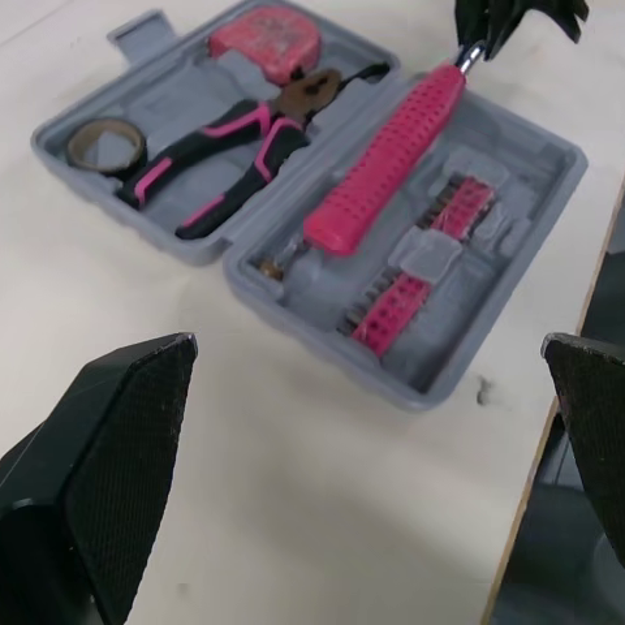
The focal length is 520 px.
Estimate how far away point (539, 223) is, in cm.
27.5
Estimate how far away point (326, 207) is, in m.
0.210
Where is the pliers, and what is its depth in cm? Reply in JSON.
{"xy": [211, 141], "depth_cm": 28.0}
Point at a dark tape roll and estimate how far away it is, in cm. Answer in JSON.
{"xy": [100, 141], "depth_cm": 27.9}
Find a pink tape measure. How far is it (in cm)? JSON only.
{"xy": [264, 29], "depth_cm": 32.8}
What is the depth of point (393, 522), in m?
0.207
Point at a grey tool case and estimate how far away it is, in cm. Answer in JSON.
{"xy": [492, 262], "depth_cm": 26.9}
